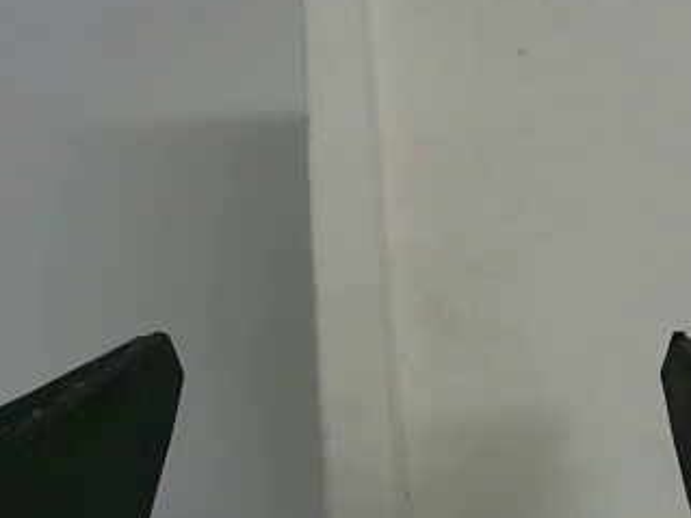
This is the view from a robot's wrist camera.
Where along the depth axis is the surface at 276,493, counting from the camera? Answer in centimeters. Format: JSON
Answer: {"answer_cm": 43.9}
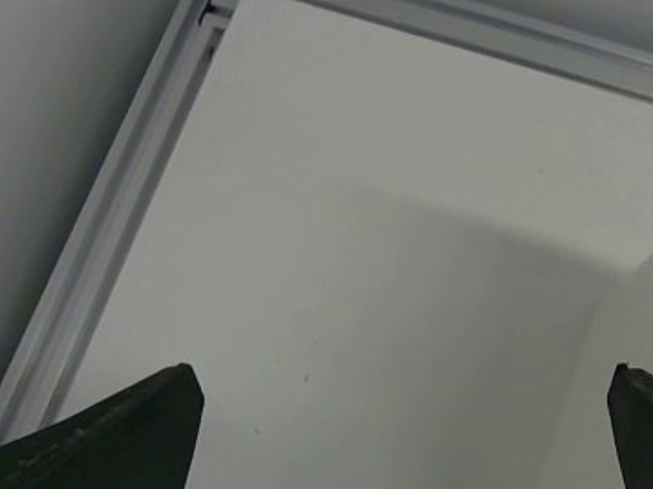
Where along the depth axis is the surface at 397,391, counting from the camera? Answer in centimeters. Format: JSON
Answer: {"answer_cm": 45.8}
